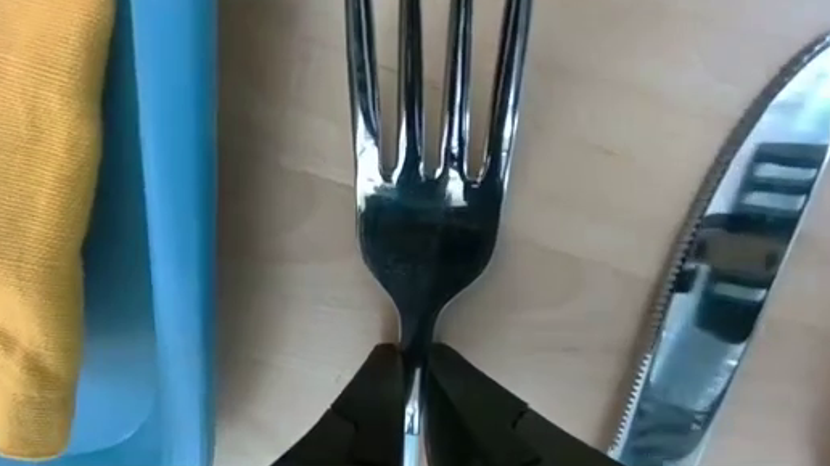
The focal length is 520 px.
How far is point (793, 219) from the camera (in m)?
0.081
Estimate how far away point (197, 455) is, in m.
0.100
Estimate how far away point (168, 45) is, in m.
0.069
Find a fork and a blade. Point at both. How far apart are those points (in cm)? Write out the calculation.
Fork: at (427, 209), depth ≈ 9.0 cm
Blade: at (763, 180), depth ≈ 7.9 cm
Gap in the image plane ≈ 5.1 cm
Depth gap = 9.0 − 7.9 = 1.1 cm
Total distance = √(gap in the image plane² + depth gap²) = √(5.1² + 1.1²) = 5.2 cm
